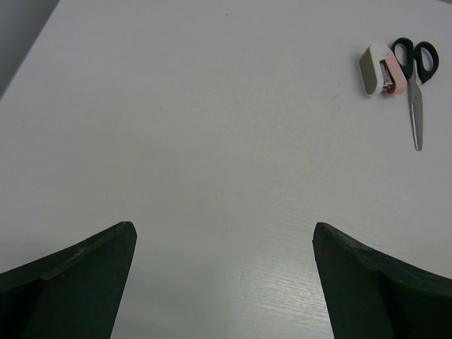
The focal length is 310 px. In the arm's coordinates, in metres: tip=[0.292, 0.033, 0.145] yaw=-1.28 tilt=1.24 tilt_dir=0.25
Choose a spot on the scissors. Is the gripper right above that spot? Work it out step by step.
Scissors: pixel (412, 53)
Spot straight below the gripper: (209, 266)
Gap right in the image ≈ 0.254 m
Gap up in the image ≈ 0.272 m
Image right, in the arm's axes = (cos(yaw), sin(yaw)) = (cos(-1.28), sin(-1.28)) = (0.287, -0.958)
Image up, in the arm's axes = (-sin(yaw), cos(yaw)) = (0.958, 0.287)
Move = gap right · image right + gap up · image up = 0.254 · (0.287, -0.958) + 0.272 · (0.958, 0.287) = (0.333, -0.165) m
Goal = tip + move = (0.292, 0.033) + (0.333, -0.165) = (0.625, -0.132) m
Distance to move = √(0.333² + (-0.165)²) = 0.372 m
Lined up (within 0.02 m)? 0.372 ≥ 0.02, so no
